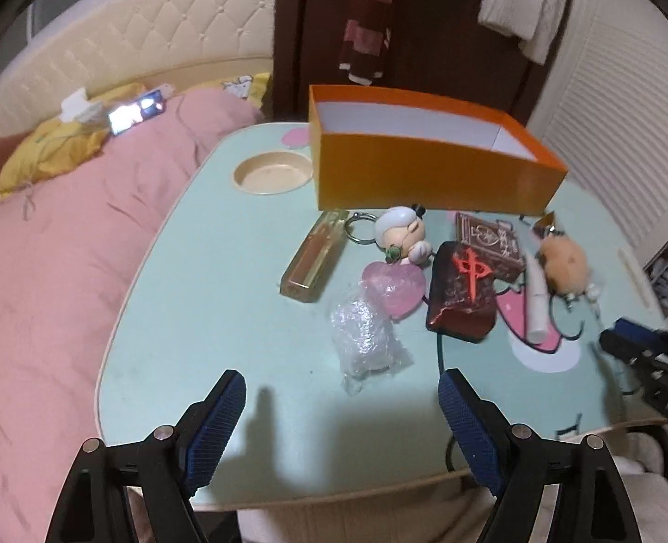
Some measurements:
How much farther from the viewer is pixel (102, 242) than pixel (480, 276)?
Around 146mm deeper.
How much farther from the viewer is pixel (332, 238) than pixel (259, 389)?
Around 47mm deeper.
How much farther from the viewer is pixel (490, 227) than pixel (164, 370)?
Around 61mm deeper.
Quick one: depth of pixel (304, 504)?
About 98mm.
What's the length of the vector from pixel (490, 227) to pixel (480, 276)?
About 64mm, straight-line.
